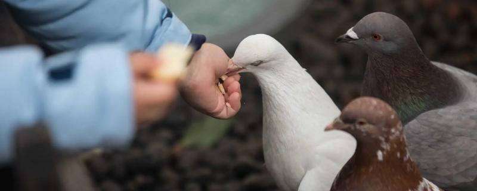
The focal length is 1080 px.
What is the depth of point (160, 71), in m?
0.810
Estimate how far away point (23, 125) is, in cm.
76.9
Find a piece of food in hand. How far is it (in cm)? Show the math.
Pixel: (172, 62)
Opposite edges: (157, 79), (184, 46)
Span in pixels = sqrt((184 - 157)**2 + (79 - 46)**2) = 43 px
True span ~ 3.2 cm
Depth = focal length * true span / span in pixels = 1080 * 3.2 / 43 = 80.4 cm
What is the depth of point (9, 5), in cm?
92.9
